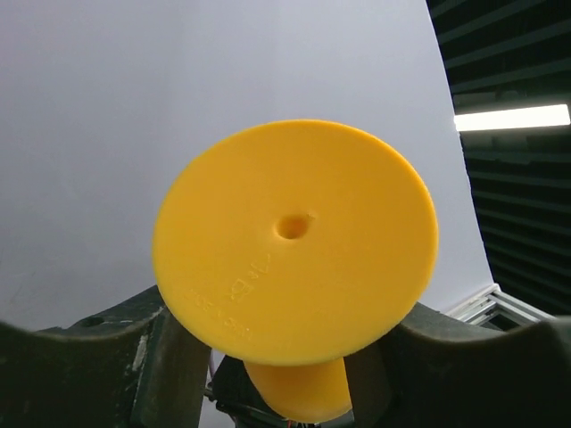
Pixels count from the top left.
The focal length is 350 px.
closer to viewer point (162, 388) vs point (569, 299): point (162, 388)
point (555, 113) / point (263, 187) distance (cm): 276.8
range to point (263, 187) (cm): 8.9
point (308, 69) distance from viewpoint (cm): 52.3
